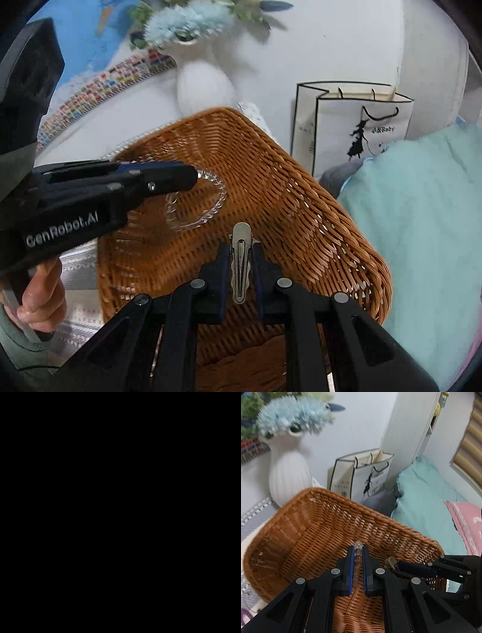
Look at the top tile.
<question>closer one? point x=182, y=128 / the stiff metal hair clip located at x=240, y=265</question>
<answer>the stiff metal hair clip located at x=240, y=265</answer>
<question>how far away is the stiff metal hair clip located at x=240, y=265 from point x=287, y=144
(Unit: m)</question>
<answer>approximately 0.413 m</answer>
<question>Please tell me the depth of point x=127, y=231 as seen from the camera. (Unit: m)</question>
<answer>approximately 0.168 m</answer>
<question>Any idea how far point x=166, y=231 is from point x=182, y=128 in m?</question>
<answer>approximately 0.135 m</answer>
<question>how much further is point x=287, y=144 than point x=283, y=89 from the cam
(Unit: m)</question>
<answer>approximately 0.121 m</answer>
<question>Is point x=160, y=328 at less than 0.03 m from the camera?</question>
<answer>nope</answer>
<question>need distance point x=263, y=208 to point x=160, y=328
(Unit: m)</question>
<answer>approximately 0.138 m</answer>
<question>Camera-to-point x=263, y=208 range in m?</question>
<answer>approximately 0.178 m</answer>
